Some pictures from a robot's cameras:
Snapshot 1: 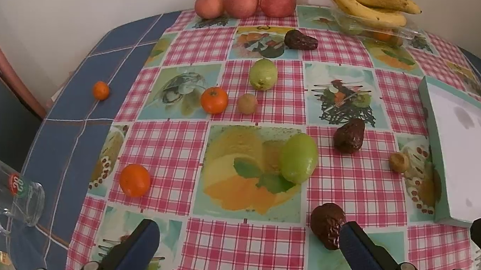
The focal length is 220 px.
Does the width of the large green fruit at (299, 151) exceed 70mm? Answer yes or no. No
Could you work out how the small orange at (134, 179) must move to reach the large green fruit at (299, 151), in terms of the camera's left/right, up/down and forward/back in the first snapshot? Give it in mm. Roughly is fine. 177mm to the right / 30mm up / 11mm back
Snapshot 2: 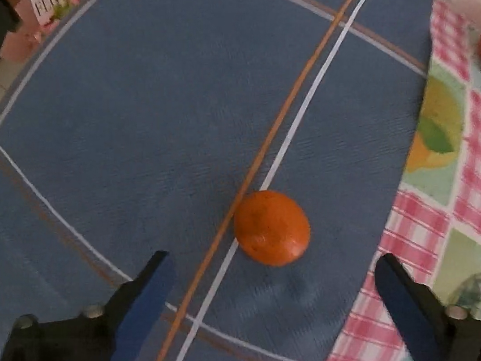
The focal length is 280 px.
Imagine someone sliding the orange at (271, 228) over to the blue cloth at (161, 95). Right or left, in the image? Left
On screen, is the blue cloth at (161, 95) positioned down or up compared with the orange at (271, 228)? Up
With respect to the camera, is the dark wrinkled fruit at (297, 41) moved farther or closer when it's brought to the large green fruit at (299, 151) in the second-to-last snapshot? Closer
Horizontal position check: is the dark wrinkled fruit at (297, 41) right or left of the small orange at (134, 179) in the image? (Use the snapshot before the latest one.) Right
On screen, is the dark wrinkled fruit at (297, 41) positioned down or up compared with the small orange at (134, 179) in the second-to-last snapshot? Up
